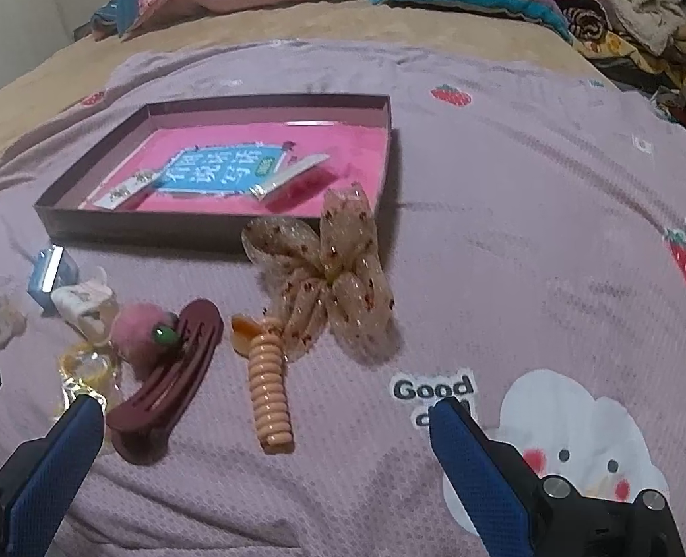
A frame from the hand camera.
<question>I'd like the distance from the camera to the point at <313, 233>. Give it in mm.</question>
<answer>It's 247 millimeters away.</answer>
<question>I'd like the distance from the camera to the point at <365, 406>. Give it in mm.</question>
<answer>It's 205 millimeters away.</answer>
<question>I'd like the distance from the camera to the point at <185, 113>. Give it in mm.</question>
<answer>It's 441 millimeters away.</answer>
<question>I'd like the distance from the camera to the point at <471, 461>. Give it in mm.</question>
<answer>It's 92 millimeters away.</answer>
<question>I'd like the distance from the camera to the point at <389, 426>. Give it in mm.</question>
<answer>It's 197 millimeters away.</answer>
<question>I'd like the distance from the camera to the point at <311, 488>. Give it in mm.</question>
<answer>It's 174 millimeters away.</answer>
